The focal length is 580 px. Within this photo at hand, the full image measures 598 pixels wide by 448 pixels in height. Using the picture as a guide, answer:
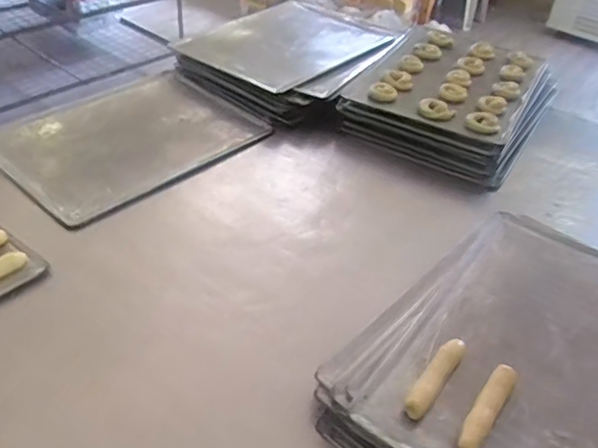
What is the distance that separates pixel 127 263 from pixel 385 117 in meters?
0.579

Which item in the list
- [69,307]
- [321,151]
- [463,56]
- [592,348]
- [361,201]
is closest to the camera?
[592,348]

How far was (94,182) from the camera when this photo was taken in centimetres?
99.3

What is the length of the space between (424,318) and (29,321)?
1.671ft

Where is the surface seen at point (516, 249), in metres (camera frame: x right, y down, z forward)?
(0.316, 0.037, 0.840)

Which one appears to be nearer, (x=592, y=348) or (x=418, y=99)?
(x=592, y=348)

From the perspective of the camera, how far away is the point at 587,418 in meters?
0.633

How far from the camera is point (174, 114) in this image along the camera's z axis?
120.7 cm

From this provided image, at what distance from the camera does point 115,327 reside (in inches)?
30.18

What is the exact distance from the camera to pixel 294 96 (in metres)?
1.195

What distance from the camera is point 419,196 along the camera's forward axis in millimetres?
1057

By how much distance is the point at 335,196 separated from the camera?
1.021 meters

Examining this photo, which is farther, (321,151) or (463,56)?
(463,56)

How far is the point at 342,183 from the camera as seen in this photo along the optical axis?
1046mm

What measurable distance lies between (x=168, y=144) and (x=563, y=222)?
75.4cm

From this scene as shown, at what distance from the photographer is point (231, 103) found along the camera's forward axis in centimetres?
123.7

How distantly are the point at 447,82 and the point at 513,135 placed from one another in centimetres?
19.3

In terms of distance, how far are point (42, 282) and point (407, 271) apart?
53.3cm

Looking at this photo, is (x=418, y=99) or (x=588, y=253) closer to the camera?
(x=588, y=253)

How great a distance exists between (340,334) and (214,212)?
31.0cm

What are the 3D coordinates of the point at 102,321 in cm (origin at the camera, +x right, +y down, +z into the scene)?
(-25.9, 12.8, 77.3)

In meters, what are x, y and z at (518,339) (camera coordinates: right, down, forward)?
(0.268, 0.141, 0.709)

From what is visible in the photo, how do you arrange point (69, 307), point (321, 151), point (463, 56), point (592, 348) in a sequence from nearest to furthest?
1. point (592, 348)
2. point (69, 307)
3. point (321, 151)
4. point (463, 56)
